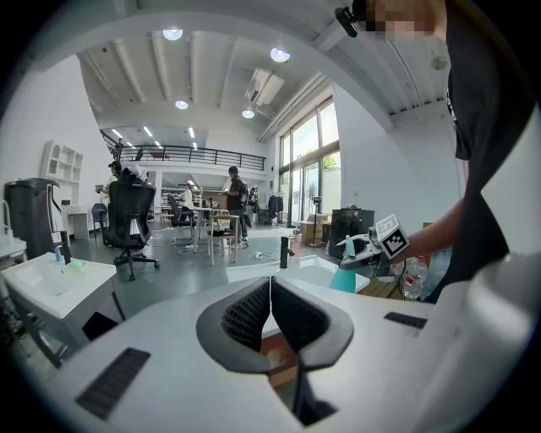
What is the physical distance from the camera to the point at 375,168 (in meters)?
2.10

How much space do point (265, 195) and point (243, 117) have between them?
4553 millimetres

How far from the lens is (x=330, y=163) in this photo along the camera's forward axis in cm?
350.9

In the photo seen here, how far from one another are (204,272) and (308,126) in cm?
551.6

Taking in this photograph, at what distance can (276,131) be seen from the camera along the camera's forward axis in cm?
561.3

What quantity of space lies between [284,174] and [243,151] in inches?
102.09

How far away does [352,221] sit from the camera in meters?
1.91

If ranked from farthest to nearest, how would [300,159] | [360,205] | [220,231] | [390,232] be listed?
[300,159]
[360,205]
[220,231]
[390,232]

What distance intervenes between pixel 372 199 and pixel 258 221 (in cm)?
486.9

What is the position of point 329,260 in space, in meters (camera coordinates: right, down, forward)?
(1.033, 0.780, 2.109)

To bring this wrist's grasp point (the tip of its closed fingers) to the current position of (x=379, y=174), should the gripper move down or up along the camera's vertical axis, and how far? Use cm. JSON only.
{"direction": "up", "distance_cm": 88.6}

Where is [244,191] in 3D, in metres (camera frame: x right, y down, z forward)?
(-0.540, -0.507, 2.548)

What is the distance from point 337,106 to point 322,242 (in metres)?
3.72

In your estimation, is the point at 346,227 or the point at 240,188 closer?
the point at 346,227

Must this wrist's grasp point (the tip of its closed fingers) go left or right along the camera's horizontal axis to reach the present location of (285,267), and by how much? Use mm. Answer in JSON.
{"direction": "right", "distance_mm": 72}

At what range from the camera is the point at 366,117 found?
204.5 cm

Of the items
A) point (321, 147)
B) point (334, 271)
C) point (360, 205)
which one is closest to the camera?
point (334, 271)

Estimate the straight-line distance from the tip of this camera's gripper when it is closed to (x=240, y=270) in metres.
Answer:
0.61

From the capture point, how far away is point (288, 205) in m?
5.36

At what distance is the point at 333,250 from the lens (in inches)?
88.62

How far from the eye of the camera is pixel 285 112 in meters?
4.45

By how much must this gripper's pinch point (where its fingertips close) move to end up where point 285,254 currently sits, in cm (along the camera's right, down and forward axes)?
(7.1, 16.5, 59.4)

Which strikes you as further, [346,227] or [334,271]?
[346,227]

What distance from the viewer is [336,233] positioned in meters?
2.20

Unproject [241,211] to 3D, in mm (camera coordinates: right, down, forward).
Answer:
(-590, -107, 2482)

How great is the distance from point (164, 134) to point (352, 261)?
341.16 inches
